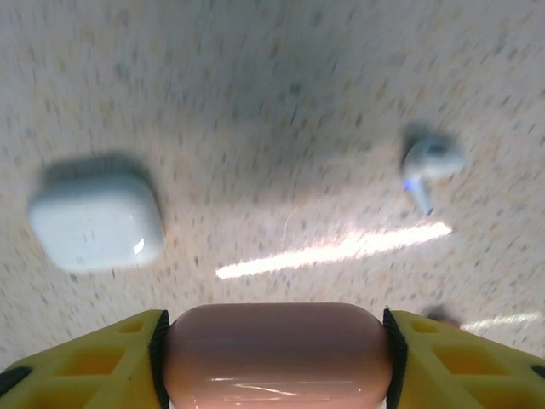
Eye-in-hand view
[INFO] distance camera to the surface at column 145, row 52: 5.3 inches
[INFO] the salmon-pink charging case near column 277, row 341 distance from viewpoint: 2.9 inches
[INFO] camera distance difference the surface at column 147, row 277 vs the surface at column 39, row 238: 1.0 inches
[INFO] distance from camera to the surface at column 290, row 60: 5.2 inches
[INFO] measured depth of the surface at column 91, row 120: 5.8 inches
